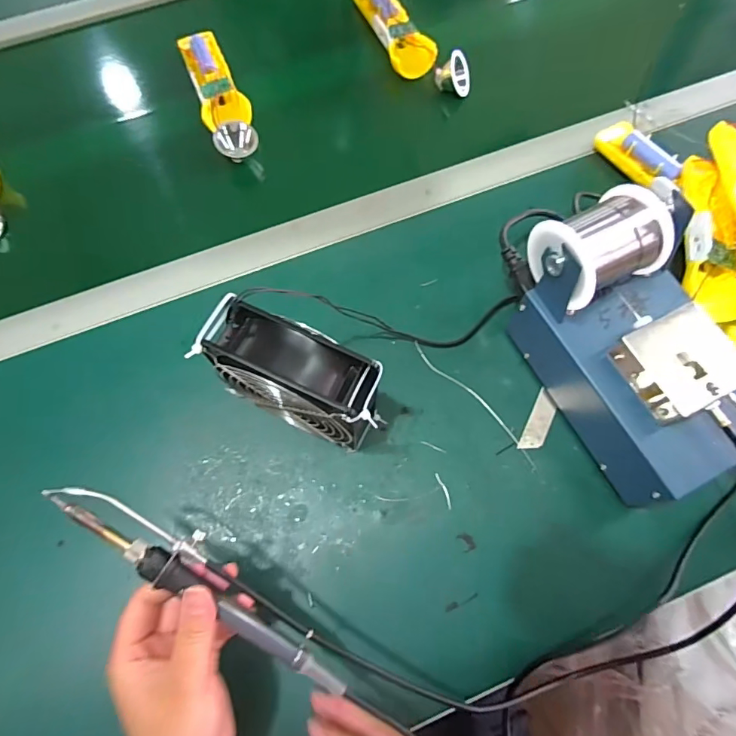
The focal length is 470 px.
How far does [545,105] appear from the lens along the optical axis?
3.976 ft

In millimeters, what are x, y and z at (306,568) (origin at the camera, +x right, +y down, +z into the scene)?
(-48, 158, 364)

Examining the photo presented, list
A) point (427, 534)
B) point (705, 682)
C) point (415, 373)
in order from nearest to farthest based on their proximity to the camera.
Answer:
1. point (427, 534)
2. point (415, 373)
3. point (705, 682)

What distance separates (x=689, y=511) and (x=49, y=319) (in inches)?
23.01

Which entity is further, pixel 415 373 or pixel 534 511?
pixel 415 373

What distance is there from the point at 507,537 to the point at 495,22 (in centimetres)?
126.0

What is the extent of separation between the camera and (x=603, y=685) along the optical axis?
749 millimetres

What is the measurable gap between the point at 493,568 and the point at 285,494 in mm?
175

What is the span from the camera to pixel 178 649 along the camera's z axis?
26.4 centimetres

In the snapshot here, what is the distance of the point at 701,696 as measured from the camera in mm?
690

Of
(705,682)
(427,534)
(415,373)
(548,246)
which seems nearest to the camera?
(548,246)

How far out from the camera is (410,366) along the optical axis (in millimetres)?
424

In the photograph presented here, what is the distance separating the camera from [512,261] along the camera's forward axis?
0.402m

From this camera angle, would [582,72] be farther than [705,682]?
Yes

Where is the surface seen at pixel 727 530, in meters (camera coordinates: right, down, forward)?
(0.286, 0.130, 0.375)

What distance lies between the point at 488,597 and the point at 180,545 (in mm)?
230

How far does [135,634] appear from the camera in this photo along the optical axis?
27.5 centimetres

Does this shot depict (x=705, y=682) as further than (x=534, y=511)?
Yes

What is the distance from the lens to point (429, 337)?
1.418 ft

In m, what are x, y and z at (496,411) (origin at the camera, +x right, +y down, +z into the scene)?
(0.112, 0.038, 0.409)

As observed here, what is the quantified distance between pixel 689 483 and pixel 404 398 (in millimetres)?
215

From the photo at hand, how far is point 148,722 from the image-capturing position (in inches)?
9.89

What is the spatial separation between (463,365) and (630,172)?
273mm
